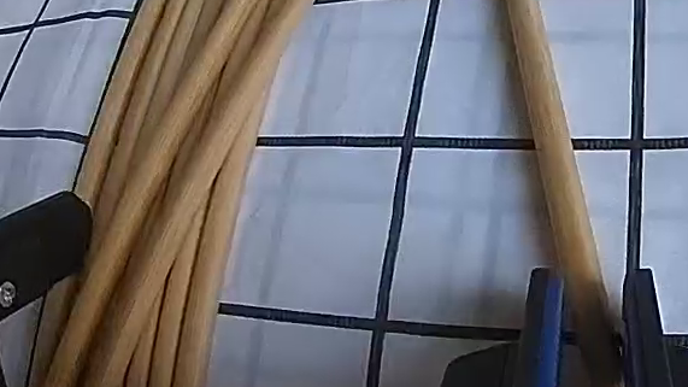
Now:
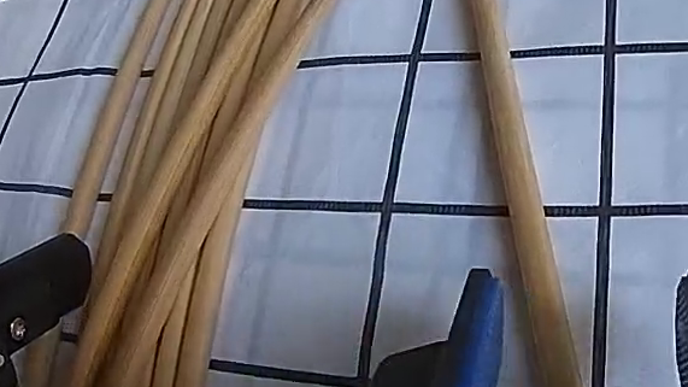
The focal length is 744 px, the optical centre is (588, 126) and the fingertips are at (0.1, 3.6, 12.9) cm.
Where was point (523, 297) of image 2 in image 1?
[549, 233]
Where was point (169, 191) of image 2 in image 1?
[179, 129]
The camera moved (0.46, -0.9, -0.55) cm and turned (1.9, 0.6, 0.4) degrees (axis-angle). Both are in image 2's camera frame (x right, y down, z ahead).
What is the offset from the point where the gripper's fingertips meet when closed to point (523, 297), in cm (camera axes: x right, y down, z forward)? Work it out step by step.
Match in image 1: (549, 233)
Lens distortion: too large to triangulate
Depth ≈ 14.5 cm
Right of the camera = (x − centre x) × depth ÷ focal length = (523 − 588) × 14.5 ÷ 744 = -1.3 cm
Down from the camera = (y − centre y) × depth ÷ focal length = (297 − 126) × 14.5 ÷ 744 = 3.3 cm
From the fingertips = (right, down, depth) − fingertips = (-1.3, 3.3, 14.5) − (0.1, 3.6, 12.9) = (-1.4, -0.3, 1.6) cm
Would the fingertips close on that exact spot? no
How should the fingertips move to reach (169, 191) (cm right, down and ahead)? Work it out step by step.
Match in image 1: (179, 129)
Lens distortion: too large to triangulate
Depth ≈ 15.5 cm
Right of the camera ≈ -9.9 cm
Down from the camera ≈ 1.5 cm
From the fingertips = (right, down, depth) − fingertips = (-9.9, 1.5, 15.5) − (0.1, 3.6, 12.9) = (-10.0, -2.1, 2.6) cm
Would the fingertips close on that exact spot? no
